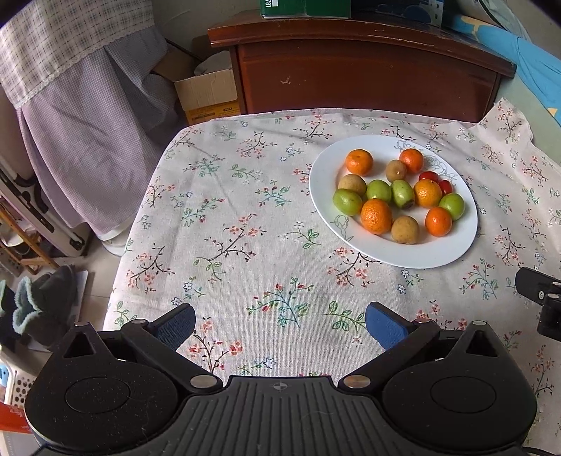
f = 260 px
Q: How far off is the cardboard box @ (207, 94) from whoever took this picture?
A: 44.4 centimetres.
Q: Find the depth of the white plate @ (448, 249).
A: 22.3 centimetres.
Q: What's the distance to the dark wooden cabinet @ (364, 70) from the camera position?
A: 30.4 centimetres.
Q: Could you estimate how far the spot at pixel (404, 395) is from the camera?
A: 5.1 centimetres.
